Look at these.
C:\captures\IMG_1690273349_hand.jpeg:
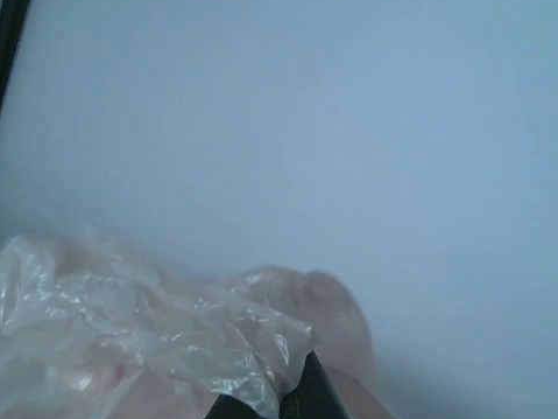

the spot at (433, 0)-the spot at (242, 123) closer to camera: The spot at (433, 0).
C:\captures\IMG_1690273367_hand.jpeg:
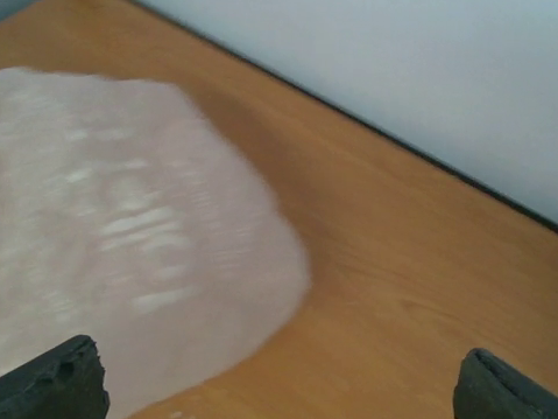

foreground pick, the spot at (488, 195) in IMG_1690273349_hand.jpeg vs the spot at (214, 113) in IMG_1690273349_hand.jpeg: The spot at (488, 195) in IMG_1690273349_hand.jpeg.
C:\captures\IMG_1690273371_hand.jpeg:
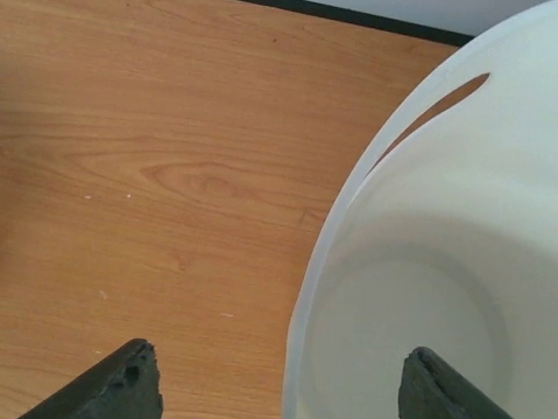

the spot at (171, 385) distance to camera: 360mm.
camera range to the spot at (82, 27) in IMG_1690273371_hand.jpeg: 433mm.
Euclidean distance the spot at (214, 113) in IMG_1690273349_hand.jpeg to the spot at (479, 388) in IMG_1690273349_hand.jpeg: 421mm.
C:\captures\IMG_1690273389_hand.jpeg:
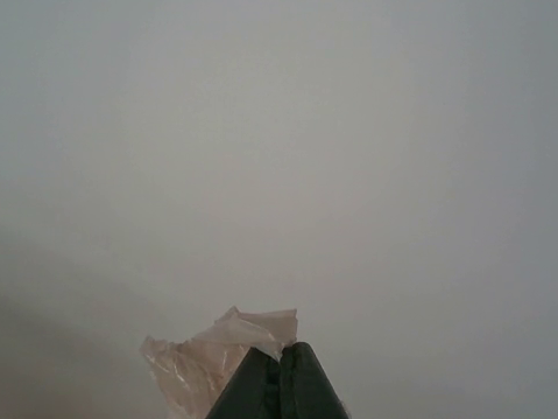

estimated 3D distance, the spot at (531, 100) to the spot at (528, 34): 63mm.
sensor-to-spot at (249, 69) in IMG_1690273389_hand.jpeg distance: 464mm.
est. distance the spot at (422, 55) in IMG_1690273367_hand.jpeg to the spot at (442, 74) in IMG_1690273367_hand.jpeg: 31mm.
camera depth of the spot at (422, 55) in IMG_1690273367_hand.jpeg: 524mm.
